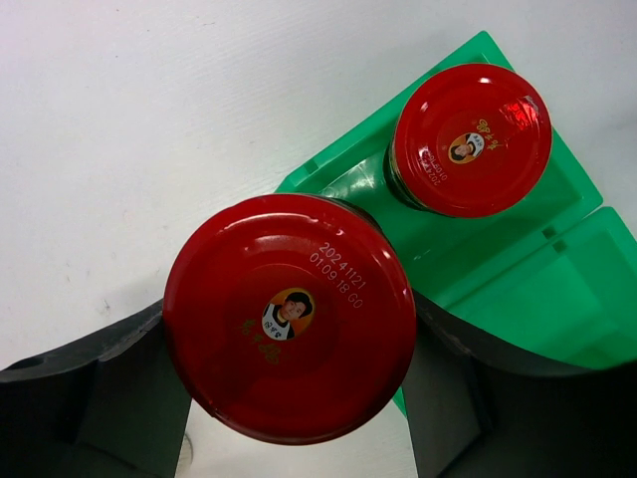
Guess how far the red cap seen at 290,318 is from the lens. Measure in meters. Roughly 0.100m from the viewpoint.
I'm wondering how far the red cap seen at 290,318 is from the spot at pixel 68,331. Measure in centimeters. approx 34.0cm
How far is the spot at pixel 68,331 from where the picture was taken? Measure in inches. Its depth is about 13.9in.
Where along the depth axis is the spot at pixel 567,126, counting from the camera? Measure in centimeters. Maybe 28.4cm.
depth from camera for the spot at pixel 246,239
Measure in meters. 0.098m or so.
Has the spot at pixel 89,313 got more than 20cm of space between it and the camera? Yep.
